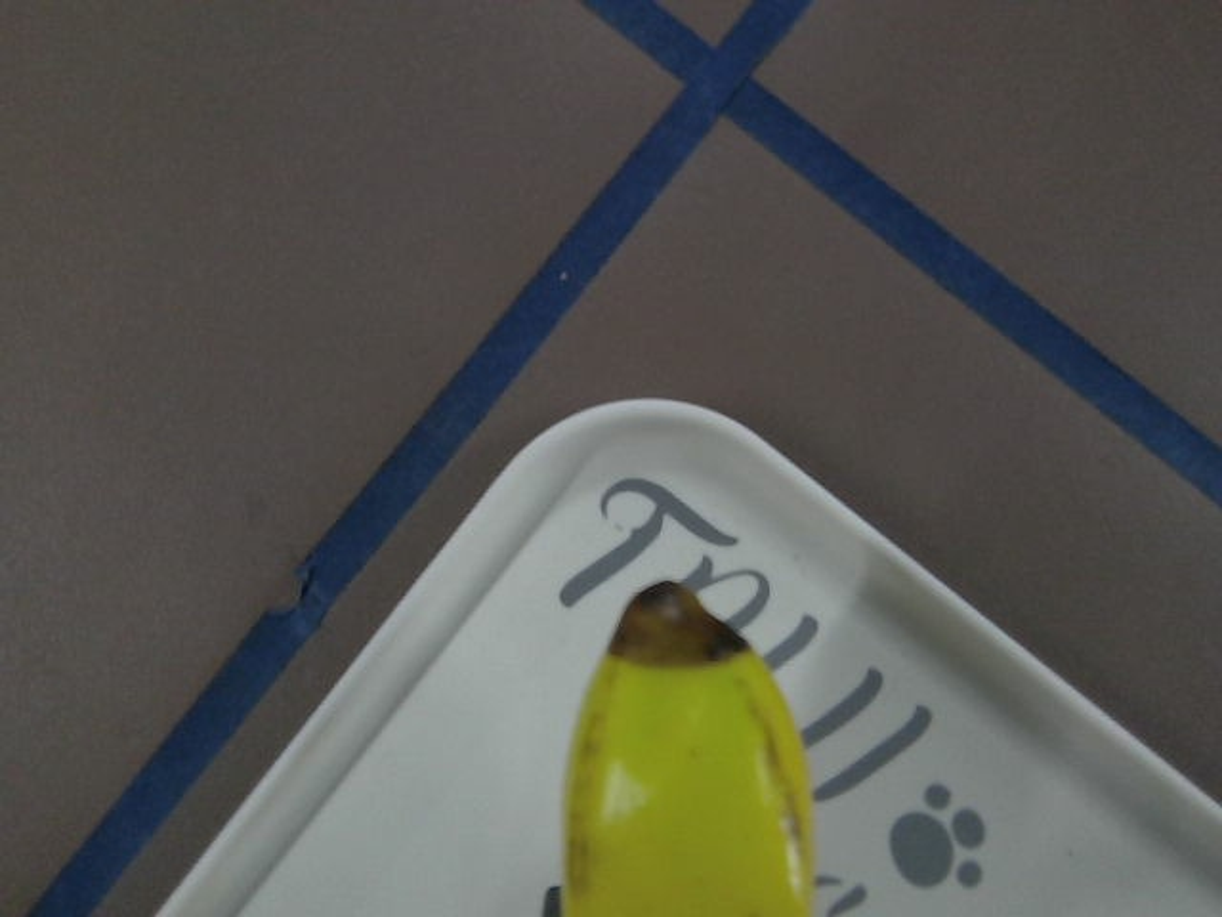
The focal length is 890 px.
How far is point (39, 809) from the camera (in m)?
0.174
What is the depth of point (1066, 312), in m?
0.181
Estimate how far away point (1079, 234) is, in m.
0.182
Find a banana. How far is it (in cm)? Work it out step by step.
Position in the image: (690, 822)
Edge pixels: (571, 749), (802, 749)
Size in the image = 802 − 571 = 231 px
Physical size ≈ 4.0 cm
Distance from the camera = focal length × physical size ÷ size in the image = 890 × 4.0 ÷ 231 = 15.4 cm
